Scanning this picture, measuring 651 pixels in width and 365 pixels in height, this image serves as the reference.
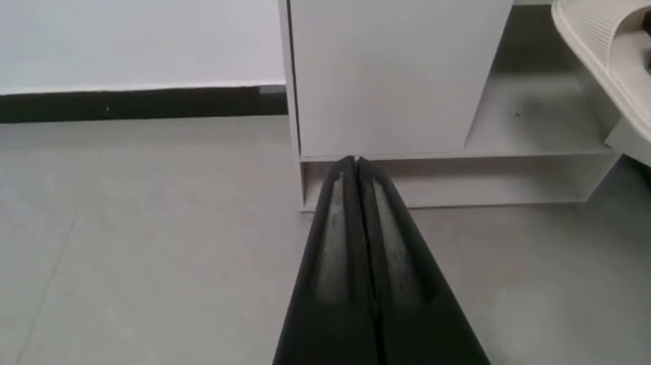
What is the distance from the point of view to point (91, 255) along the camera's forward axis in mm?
603

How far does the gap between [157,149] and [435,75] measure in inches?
18.95

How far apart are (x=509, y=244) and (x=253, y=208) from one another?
0.38 m

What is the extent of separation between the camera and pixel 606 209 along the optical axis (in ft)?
2.18

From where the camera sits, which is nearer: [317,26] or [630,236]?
[317,26]

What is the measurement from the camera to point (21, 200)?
0.66 meters

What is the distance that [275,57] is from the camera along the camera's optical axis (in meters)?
0.70

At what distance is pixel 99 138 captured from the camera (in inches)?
28.87

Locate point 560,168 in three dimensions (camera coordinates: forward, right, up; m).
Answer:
(0.678, 0.370, 0.022)

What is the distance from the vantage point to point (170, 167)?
69.8 cm

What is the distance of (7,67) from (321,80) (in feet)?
1.86

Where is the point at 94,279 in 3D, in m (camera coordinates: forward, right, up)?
(0.581, -0.319, -0.133)

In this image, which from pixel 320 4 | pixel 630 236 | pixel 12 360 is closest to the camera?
pixel 320 4

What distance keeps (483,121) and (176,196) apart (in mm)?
466

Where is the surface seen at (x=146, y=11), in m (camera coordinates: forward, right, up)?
(0.628, -0.264, 0.252)

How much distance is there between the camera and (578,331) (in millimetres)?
545

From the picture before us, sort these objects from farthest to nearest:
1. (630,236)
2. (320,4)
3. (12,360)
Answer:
(630,236) → (12,360) → (320,4)

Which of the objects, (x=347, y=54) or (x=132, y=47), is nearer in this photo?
(x=347, y=54)

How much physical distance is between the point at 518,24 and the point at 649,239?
0.38m

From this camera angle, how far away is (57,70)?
691 mm

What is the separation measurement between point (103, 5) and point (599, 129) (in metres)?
0.72

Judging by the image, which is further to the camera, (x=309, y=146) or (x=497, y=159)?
(x=497, y=159)

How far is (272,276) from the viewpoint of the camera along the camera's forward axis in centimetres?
58.7
